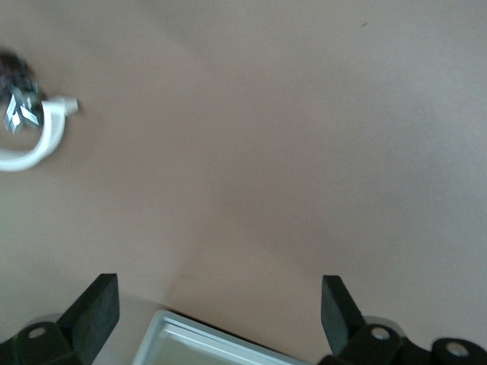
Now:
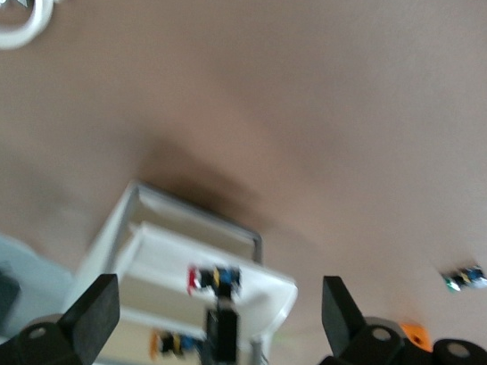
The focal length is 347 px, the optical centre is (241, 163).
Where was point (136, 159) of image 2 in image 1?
[159, 284]
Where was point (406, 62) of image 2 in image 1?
[468, 132]
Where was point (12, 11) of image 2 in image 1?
[25, 132]
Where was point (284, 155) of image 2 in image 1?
[334, 266]
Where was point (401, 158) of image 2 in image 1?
out of view
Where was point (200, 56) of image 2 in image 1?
[217, 157]
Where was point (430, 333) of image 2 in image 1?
out of view
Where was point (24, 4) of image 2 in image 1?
[36, 124]
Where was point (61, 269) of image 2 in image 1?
out of view
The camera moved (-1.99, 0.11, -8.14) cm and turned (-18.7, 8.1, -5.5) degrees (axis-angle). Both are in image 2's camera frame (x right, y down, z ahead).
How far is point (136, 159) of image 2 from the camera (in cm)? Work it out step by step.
Match in image 1: (159, 284)
Lens distortion: small
Corrected for the turn = (159, 284) rotated by (18.7, -8.1, 5.5) degrees = (105, 158)
Disparity in x = 105 − 136 = -31 px
Pixels from centre = 105 − 241 = -136 px
Depth = (focal length × move right − pixels from centre × move ahead) / disparity = (347 × (-1.99) − (-136) × (-8.14)) / (-31) = (-690.53 − 1107.04) / (-31) = -1797.57 / (-31) = 58.0 cm
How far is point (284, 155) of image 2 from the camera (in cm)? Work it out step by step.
Match in image 1: (334, 266)
Lens distortion: small
Corrected for the turn = (334, 266) rotated by (18.7, -8.1, 5.5) degrees = (276, 154)
Disparity in x = 276 − 284 = -8 px, too small to triangulate
Estimated depth ≈ 54.8 cm
